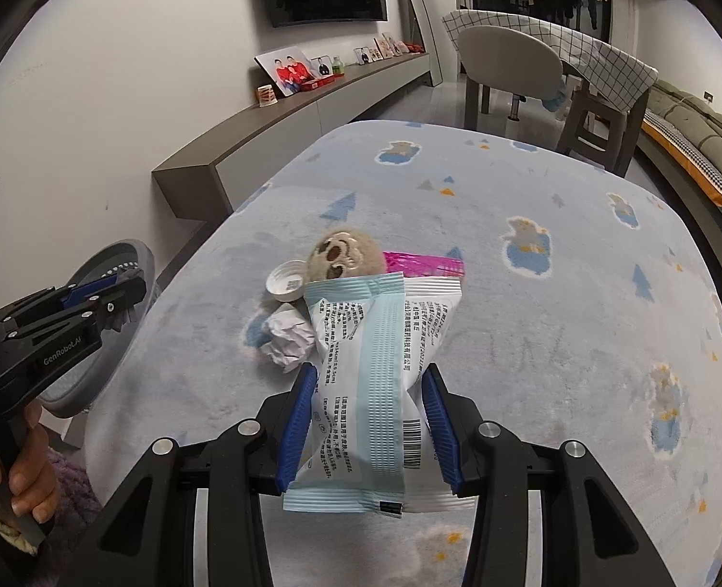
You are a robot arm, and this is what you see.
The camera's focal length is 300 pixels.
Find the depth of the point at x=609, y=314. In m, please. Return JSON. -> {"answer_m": 0.197}
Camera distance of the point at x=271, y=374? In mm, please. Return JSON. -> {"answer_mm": 203}
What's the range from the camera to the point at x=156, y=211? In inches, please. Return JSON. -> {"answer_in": 30.8}
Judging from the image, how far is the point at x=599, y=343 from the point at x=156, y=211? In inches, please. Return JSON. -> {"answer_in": 43.5}
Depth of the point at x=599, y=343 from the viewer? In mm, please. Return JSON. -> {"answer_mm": 183}
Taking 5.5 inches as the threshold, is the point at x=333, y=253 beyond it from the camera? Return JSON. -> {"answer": true}
